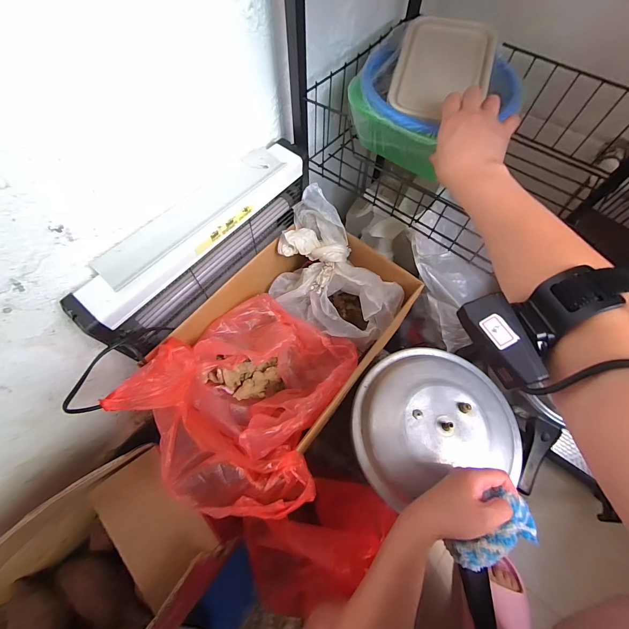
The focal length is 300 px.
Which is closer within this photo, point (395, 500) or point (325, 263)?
point (395, 500)

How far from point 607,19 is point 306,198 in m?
0.513

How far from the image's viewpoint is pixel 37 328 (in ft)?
1.087

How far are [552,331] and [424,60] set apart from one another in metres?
0.417

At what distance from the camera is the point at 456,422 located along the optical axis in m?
0.424

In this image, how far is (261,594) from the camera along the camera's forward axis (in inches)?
19.10

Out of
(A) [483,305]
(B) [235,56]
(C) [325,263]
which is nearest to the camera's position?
(A) [483,305]

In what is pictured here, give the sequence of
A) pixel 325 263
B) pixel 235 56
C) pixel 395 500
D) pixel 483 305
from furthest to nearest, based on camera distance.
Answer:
pixel 325 263, pixel 395 500, pixel 235 56, pixel 483 305

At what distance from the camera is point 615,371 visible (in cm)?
18.1

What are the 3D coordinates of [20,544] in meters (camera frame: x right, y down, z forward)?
(-0.393, 0.308, 0.406)

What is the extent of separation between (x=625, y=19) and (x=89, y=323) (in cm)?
81.1

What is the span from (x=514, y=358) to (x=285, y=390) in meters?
0.326

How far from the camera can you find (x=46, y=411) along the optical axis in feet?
1.339

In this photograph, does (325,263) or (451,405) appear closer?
(451,405)

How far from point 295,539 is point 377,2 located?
764 millimetres

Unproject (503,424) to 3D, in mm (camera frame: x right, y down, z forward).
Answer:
(275, 159, 441)

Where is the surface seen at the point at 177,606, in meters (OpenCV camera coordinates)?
(-0.155, 0.331, 0.345)

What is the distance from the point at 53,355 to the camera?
0.363m

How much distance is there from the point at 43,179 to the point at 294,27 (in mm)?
283

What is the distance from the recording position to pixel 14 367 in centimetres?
33.7

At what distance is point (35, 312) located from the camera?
321mm

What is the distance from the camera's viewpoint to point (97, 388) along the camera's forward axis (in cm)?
43.3

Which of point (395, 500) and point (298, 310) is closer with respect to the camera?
point (395, 500)
